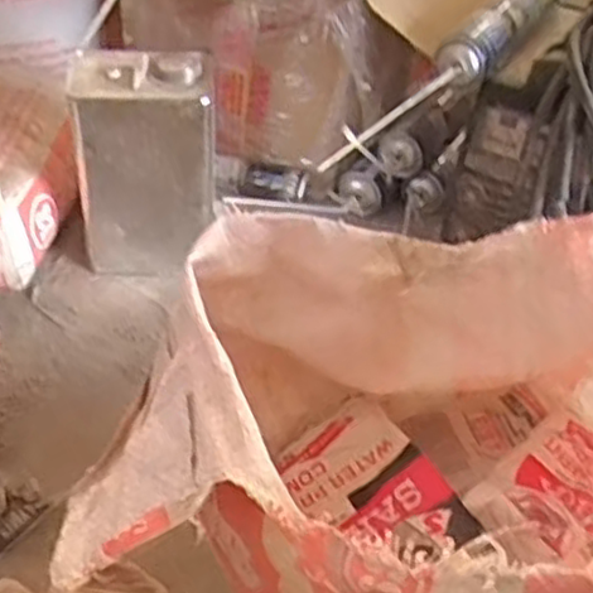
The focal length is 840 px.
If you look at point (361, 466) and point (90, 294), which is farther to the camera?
point (90, 294)

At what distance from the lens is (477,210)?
1.07 m

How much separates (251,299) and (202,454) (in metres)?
0.17

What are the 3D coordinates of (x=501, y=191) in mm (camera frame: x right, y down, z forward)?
(246, -124, 1031)

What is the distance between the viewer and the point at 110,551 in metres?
0.38

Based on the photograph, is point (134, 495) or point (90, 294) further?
point (90, 294)

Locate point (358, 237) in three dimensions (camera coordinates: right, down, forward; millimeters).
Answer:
(40, -36, 541)

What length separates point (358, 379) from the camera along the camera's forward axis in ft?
1.81

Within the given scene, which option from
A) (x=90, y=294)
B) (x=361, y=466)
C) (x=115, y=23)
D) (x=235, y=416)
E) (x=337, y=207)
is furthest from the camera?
(x=115, y=23)

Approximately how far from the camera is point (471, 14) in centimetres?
110.2

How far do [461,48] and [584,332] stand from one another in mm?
575

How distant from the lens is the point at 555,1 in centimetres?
117.0

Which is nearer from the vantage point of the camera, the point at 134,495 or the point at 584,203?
the point at 134,495

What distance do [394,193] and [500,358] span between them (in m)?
0.68

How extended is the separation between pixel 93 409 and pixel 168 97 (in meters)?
0.34

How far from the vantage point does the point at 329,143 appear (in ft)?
3.85

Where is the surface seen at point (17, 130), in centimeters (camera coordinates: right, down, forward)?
(-35.0, -20.5, 107.9)

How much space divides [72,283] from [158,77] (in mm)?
269

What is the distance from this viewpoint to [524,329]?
0.52m

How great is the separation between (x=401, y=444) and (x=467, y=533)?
84mm

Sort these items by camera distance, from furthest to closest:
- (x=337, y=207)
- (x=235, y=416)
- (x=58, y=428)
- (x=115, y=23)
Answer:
1. (x=115, y=23)
2. (x=337, y=207)
3. (x=58, y=428)
4. (x=235, y=416)

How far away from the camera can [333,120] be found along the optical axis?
1.16 m

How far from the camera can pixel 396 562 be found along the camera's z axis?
31.1 centimetres
